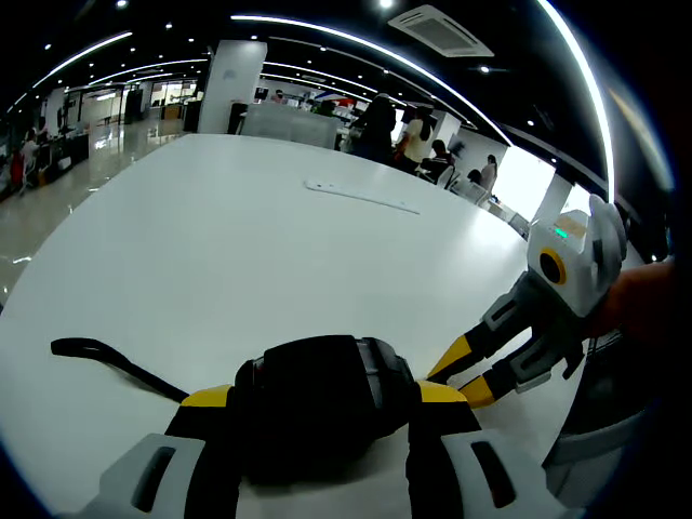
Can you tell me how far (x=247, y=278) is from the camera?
204 mm

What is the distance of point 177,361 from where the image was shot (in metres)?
0.126

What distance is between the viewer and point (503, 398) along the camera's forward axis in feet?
0.547

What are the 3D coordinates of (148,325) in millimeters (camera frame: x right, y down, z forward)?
(-148, 40, 135)

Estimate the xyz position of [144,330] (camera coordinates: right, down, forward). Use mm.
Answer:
(-149, 43, 131)

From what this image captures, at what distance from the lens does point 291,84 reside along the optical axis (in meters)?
4.295

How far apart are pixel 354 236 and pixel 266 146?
517mm

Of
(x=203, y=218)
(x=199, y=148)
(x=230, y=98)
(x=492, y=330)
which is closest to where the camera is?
(x=492, y=330)

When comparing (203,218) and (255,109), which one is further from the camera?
(255,109)

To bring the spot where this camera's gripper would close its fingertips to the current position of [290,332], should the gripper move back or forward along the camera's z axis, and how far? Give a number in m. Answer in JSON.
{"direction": "forward", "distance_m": 0.060}

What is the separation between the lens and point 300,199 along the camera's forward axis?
0.362 meters

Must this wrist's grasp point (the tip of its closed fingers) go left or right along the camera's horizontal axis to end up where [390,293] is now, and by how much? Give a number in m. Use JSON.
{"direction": "right", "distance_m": 0.057}

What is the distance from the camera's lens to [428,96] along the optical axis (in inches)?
165.04

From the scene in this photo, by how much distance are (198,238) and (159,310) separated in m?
0.106

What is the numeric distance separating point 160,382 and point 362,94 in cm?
668.9

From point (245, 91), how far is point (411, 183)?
403.2 cm

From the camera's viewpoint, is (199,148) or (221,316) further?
(199,148)

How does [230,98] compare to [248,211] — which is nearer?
[248,211]

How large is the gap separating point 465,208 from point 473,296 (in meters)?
0.596

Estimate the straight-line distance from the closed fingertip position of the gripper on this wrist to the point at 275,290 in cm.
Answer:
11.5

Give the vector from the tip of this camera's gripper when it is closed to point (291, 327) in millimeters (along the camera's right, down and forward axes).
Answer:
(-38, -17, 64)

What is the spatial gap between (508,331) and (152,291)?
31.2 centimetres

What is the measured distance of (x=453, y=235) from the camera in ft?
1.473

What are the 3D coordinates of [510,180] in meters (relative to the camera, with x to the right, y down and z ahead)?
(4.369, -2.368, 4.092)

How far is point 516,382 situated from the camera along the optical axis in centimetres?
11.8

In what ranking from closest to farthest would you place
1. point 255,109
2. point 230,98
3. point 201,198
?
point 201,198
point 255,109
point 230,98

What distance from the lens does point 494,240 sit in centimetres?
55.5
